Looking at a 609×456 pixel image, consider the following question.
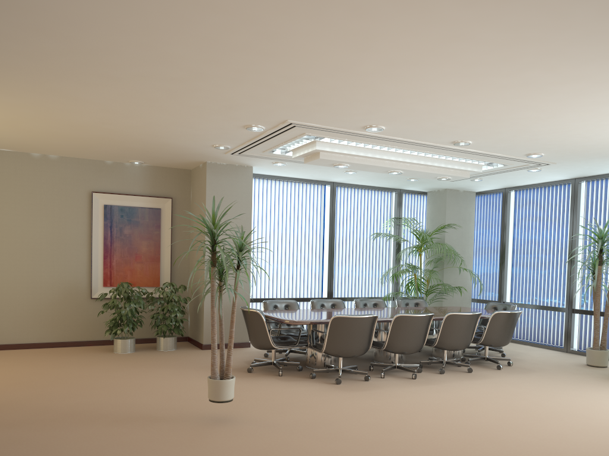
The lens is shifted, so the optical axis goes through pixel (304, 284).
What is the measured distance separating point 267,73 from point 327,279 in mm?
6175

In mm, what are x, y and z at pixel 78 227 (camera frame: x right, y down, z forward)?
(-3630, -902, 8435)

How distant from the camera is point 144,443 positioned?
4167 mm

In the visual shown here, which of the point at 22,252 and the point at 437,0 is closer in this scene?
the point at 437,0

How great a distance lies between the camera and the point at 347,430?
15.2 feet

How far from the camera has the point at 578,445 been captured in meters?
4.39

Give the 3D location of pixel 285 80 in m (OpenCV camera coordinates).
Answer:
(-0.16, -1.76, 4.52)

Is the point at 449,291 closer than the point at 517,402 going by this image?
No

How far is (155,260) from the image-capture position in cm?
897

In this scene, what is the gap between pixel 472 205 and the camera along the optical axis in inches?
434

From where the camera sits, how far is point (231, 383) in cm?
472

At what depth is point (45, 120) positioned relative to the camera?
6106 mm

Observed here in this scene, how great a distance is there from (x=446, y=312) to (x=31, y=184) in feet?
22.0

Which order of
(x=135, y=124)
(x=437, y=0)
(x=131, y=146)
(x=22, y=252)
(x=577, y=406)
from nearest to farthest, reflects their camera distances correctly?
(x=437, y=0), (x=577, y=406), (x=135, y=124), (x=131, y=146), (x=22, y=252)

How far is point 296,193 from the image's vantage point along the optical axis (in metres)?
9.98

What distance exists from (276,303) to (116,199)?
317 centimetres

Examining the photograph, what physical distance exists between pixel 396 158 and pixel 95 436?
526 cm

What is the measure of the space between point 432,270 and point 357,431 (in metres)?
5.85

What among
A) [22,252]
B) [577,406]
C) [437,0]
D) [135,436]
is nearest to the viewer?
[437,0]

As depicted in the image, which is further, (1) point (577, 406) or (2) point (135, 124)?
(2) point (135, 124)

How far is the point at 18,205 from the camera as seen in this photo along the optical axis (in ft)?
26.4

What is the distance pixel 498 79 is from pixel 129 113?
3.75 m

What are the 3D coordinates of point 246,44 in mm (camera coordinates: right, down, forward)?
(-419, -1731, 3794)
